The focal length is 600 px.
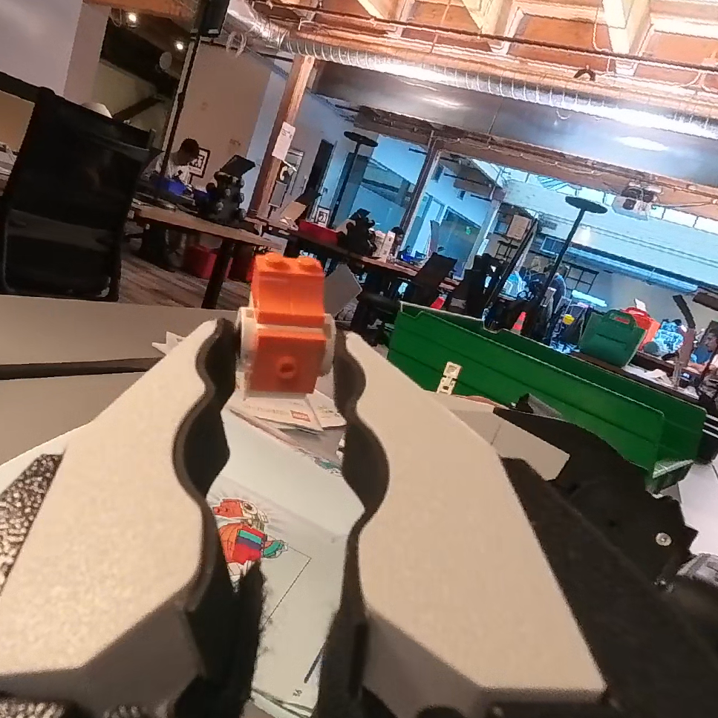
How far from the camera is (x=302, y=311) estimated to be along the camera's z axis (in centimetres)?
14.0

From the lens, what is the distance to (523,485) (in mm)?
92

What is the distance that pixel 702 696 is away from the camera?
65 millimetres

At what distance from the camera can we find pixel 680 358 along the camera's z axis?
163.16 inches

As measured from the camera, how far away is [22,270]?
194.7 cm

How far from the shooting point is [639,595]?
7.6cm

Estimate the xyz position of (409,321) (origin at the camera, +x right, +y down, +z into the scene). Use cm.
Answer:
(4.9, -3.7, 66.4)

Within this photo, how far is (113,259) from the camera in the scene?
7.363ft

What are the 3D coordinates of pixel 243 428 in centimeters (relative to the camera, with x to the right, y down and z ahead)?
(-7.4, 4.5, 36.2)

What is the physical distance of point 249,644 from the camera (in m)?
0.210

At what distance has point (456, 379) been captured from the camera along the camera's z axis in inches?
24.81
